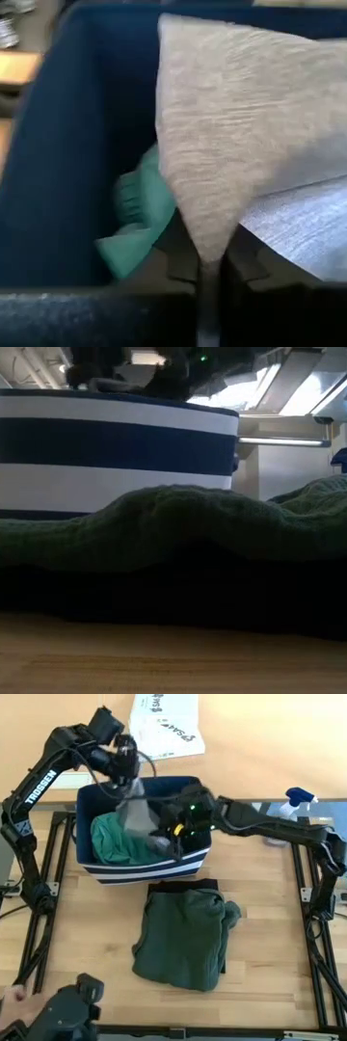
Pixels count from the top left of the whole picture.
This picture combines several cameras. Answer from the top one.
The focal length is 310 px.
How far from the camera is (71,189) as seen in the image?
215mm

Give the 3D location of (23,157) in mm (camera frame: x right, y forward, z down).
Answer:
(-76, 156, -8)

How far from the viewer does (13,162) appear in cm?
14.7

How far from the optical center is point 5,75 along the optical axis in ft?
1.874

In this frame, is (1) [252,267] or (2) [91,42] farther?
(2) [91,42]

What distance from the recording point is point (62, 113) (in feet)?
0.683

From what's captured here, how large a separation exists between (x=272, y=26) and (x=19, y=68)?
20.18 inches

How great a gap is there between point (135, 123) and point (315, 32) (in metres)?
0.181

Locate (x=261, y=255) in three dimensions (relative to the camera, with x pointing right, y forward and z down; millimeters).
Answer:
(19, 69, 18)

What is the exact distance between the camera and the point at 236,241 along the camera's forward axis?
77 mm

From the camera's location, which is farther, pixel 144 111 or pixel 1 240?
pixel 144 111

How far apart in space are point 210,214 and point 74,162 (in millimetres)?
155

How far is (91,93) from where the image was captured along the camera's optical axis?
0.269 meters

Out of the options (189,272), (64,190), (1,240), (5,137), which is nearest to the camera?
(189,272)

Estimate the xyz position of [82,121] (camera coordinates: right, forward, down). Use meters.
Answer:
(-0.072, 0.245, -0.041)

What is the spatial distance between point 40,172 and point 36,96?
43 millimetres

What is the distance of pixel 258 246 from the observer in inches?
2.92

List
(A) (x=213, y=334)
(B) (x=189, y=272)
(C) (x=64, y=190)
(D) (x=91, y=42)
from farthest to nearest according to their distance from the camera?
(D) (x=91, y=42), (C) (x=64, y=190), (A) (x=213, y=334), (B) (x=189, y=272)

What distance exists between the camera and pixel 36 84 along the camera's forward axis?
0.575 feet

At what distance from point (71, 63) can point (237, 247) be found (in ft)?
0.666

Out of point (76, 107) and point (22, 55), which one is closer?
point (76, 107)

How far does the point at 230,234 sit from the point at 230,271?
0.045 feet

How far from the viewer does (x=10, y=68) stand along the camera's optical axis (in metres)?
0.588
